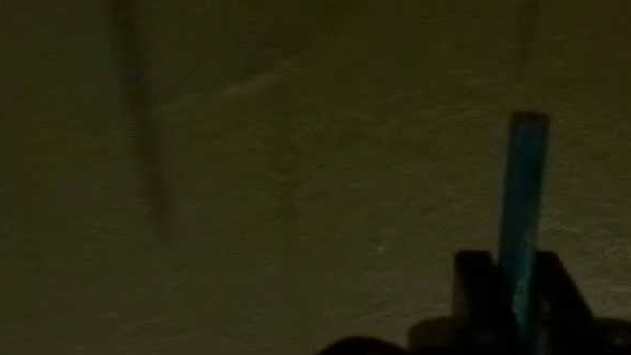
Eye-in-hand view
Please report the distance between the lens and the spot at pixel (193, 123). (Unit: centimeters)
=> 30.1cm
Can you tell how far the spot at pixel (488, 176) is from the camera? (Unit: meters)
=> 0.311m
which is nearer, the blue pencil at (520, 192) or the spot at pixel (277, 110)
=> The blue pencil at (520, 192)
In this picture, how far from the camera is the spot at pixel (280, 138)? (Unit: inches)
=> 11.9in
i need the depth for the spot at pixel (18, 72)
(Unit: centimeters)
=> 29.4cm
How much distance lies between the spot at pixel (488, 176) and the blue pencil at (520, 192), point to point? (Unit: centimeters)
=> 15.2cm
